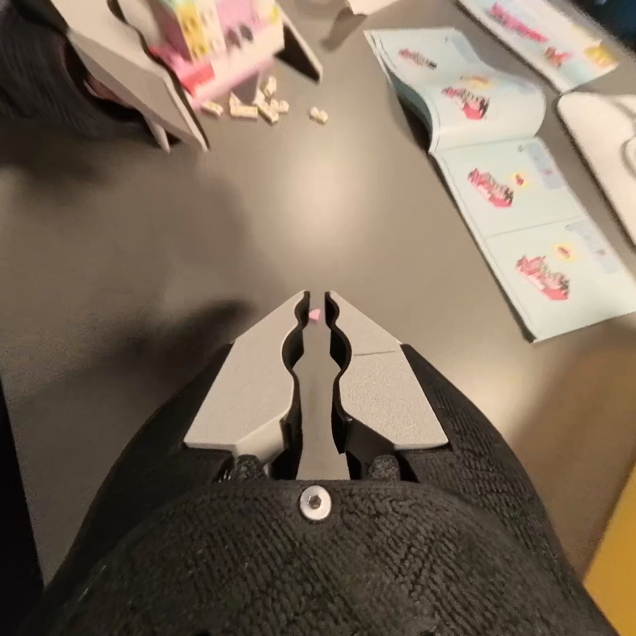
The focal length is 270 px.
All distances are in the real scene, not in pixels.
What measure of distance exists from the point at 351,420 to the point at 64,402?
0.603 feet

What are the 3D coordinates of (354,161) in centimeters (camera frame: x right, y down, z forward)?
(3.4, -14.3, 24.5)

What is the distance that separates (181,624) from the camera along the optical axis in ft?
0.12

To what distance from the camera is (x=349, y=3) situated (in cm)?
29.0

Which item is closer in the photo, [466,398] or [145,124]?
[466,398]

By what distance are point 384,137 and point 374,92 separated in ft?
0.21

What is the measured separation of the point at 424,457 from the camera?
2.43 inches

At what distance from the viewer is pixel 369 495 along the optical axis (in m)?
0.05

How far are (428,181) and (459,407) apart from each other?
0.784 feet

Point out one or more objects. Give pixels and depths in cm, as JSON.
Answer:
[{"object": "table", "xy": [275, 206], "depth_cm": 22.0}, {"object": "build", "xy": [220, 44], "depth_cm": 10.8}]

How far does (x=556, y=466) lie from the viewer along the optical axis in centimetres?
17.5

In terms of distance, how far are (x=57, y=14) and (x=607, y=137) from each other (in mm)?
465

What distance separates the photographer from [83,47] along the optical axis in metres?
0.11

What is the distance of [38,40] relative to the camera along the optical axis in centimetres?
15.8

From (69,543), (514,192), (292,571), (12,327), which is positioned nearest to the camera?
(292,571)

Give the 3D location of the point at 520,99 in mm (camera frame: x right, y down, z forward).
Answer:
(197, -212, 260)

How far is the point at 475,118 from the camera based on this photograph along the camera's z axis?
0.25 m

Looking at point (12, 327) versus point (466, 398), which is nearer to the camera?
point (466, 398)
